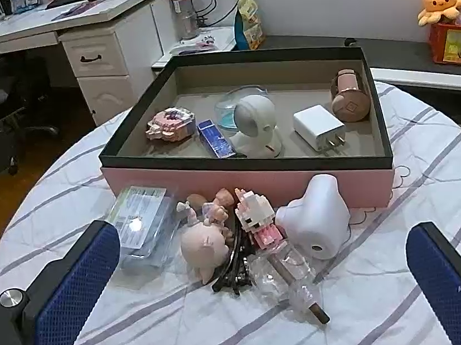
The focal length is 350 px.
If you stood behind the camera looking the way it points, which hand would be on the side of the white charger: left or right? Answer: right
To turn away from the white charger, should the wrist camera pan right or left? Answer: left
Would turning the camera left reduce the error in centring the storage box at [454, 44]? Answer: no
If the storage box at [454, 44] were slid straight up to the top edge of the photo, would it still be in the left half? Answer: no
